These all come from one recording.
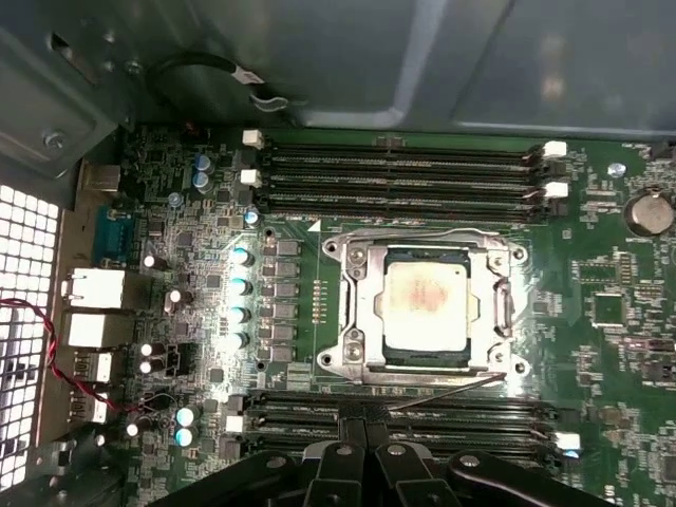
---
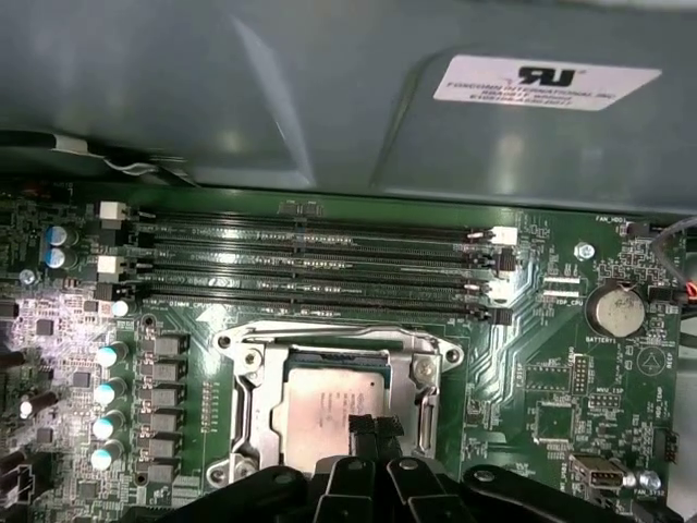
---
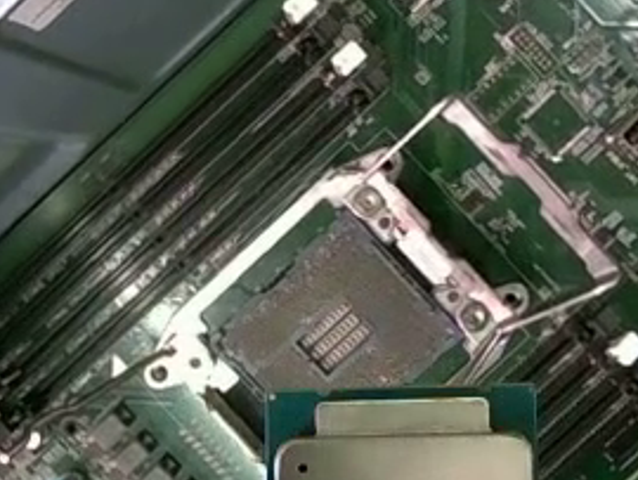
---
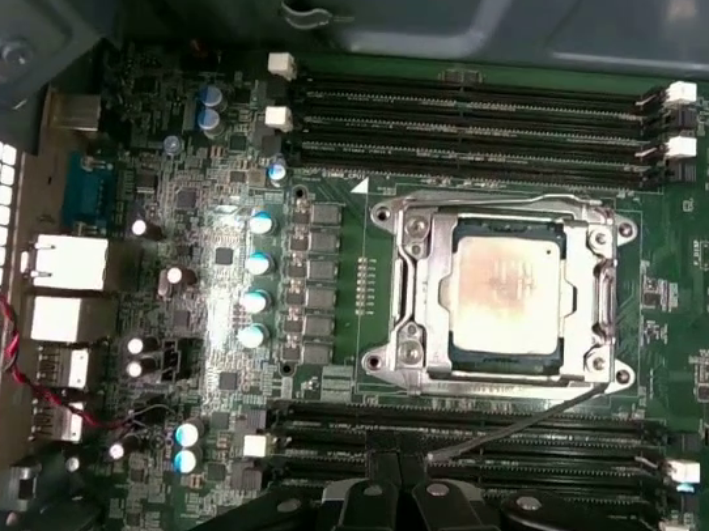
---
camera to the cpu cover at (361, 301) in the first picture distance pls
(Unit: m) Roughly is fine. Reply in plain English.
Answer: Seen from the camera, the cpu cover at (361, 301) in the first picture lies at a depth of 0.20 m.
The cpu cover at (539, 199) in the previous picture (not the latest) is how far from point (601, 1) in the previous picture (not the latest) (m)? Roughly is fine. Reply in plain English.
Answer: Between point (601, 1) in the previous picture (not the latest) and the cpu cover at (539, 199) in the previous picture (not the latest), the distance is 0.06 m.
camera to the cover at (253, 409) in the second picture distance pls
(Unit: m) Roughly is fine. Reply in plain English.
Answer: The camera sees the cover at (253, 409) in the second picture at a depth of 0.17 m.
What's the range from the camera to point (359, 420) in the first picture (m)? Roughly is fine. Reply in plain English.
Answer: The estimated depth of point (359, 420) in the first picture from the camera is 0.14 m.
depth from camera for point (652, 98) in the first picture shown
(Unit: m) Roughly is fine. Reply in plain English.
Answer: Along the camera's viewing axis, point (652, 98) in the first picture shown is 0.18 m out.
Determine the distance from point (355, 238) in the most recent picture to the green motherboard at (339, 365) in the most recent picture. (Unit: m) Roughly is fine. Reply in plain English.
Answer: A straight line from point (355, 238) in the most recent picture to the green motherboard at (339, 365) in the most recent picture would be 0.05 m long.
